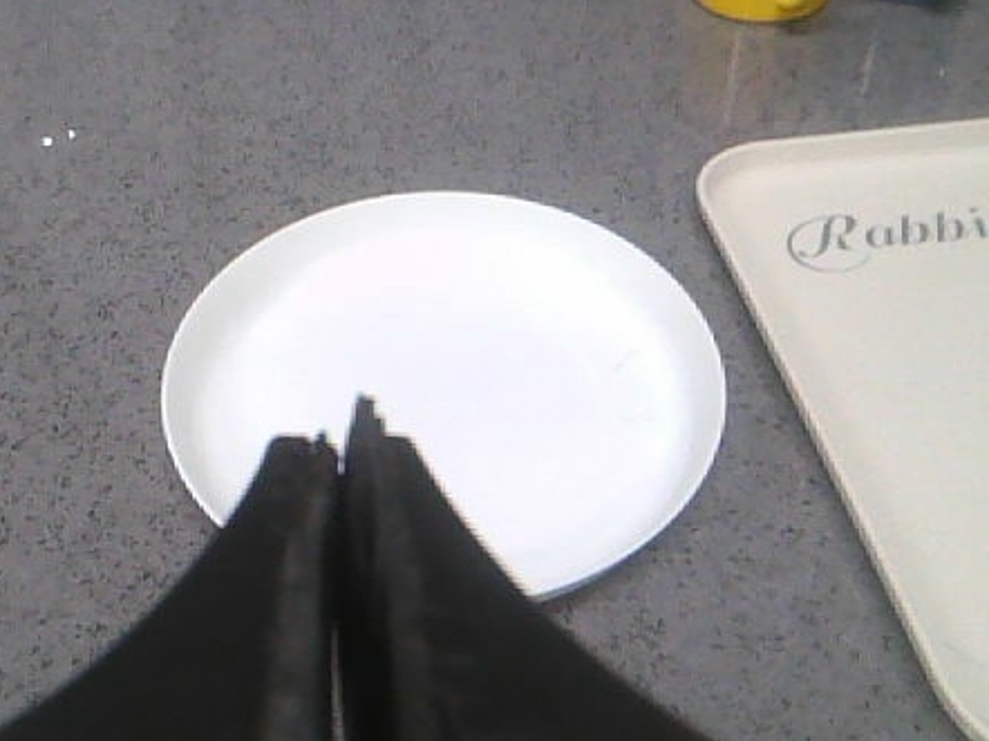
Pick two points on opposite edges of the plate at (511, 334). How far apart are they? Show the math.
Real size ≈ 18.3 cm
Edges: (185, 318), (716, 442)
Size in pixels = √((716 - 185)² + (442 - 318)²) = 545 px
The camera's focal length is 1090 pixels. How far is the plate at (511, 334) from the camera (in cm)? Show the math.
Distance = focal length · real size / size in pixels = 1090 · 18.3 / 545 = 36.6 cm
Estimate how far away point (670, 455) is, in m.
0.348
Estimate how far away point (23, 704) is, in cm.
30.8
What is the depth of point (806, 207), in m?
0.439
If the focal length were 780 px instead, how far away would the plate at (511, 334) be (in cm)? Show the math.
Distance = focal length · real size / size in pixels = 780 · 18.3 / 545 = 26.2 cm
